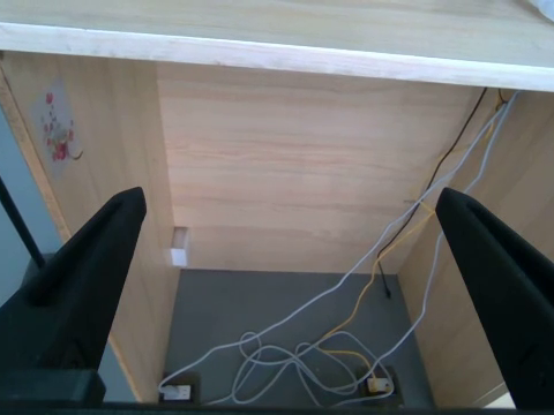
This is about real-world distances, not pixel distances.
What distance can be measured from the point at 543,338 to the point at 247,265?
1124 mm

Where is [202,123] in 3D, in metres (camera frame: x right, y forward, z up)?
(-0.162, 0.818, 0.179)

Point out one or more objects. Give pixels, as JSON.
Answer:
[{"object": "kneehole cables", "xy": [294, 345]}]

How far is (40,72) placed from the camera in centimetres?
33.6

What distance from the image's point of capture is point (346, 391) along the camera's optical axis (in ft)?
3.294

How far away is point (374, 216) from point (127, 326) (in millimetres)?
705

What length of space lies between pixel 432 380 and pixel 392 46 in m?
1.018

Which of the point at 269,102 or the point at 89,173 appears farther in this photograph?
the point at 269,102

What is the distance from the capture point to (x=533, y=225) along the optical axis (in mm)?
716

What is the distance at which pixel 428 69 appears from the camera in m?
0.281

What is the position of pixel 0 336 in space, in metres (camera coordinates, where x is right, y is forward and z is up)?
(-0.054, 0.071, -0.025)

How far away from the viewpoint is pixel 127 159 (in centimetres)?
59.2

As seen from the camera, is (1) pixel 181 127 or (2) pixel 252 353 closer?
(1) pixel 181 127

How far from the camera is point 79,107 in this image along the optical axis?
416 millimetres

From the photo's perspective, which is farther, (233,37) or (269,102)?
(269,102)

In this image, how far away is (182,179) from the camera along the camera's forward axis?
920mm

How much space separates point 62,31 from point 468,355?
0.988 metres

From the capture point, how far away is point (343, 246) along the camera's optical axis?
1146mm
